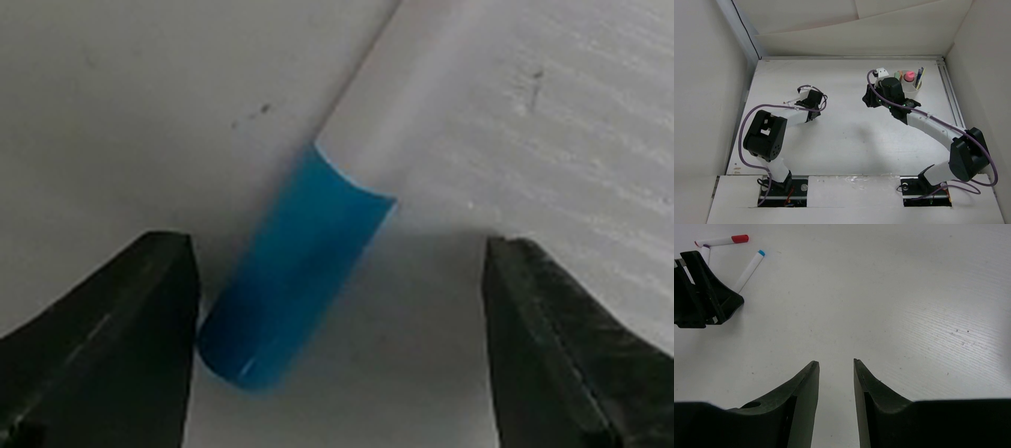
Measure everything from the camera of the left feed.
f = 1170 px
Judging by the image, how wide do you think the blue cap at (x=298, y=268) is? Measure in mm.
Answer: 12 mm
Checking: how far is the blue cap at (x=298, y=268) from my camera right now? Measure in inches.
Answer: 5.7 in
